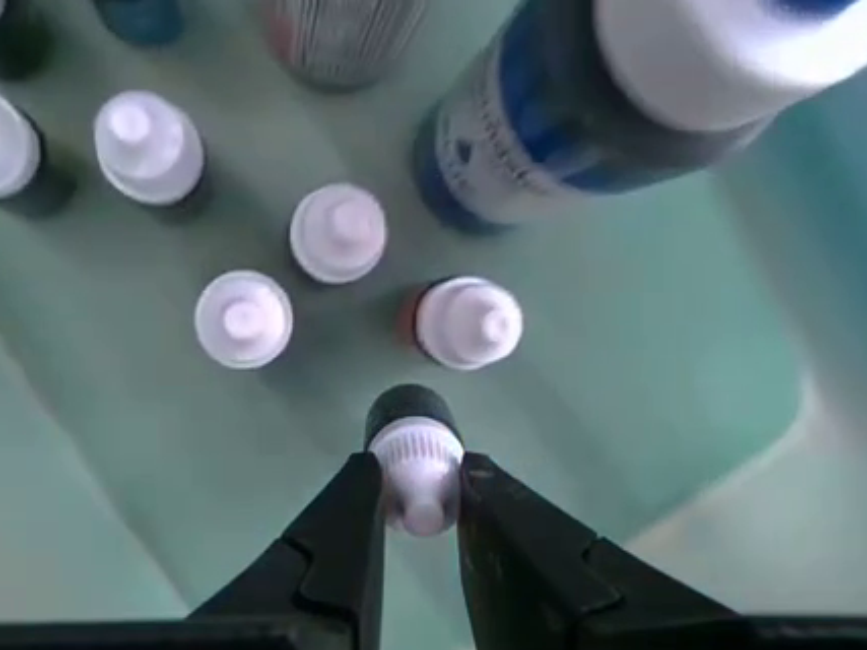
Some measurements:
Operator: the white cap @ (340, 222), width
In centimetres, please.
Robot: 1.9
Operator: If I'm looking through this camera, how far away is the white cap @ (340, 222) (centimetres)?
Robot: 12.7
